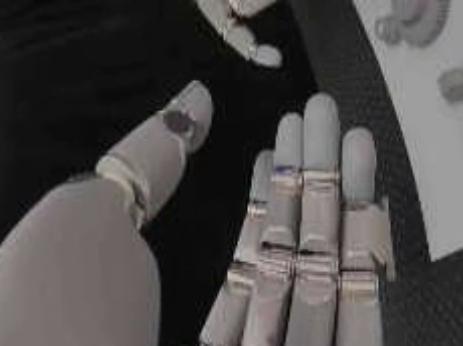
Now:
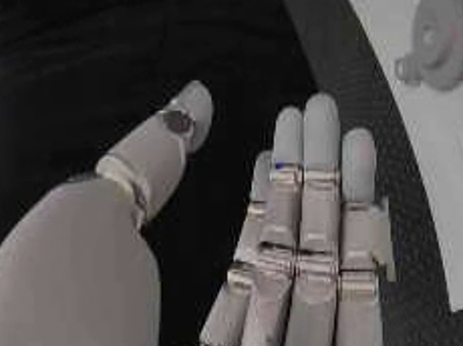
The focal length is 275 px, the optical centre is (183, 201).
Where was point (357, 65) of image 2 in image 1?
[343, 30]
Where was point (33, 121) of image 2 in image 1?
[30, 95]
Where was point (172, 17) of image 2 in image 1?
out of view
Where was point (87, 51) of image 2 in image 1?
[84, 25]
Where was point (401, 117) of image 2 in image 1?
[383, 76]
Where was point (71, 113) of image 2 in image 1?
[68, 86]
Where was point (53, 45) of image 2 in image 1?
[50, 20]
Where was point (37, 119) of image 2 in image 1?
[34, 93]
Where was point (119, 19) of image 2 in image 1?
out of view
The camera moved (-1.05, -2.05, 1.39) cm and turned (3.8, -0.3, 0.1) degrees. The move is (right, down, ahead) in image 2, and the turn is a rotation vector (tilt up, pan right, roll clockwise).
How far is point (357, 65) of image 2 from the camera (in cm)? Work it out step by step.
In image 1: (343, 30)
Lens distortion: too large to triangulate
Depth by eye ≈ 29.3 cm
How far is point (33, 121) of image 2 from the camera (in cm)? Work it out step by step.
In image 1: (30, 95)
Lens distortion: too large to triangulate
Depth by eye ≈ 100.2 cm
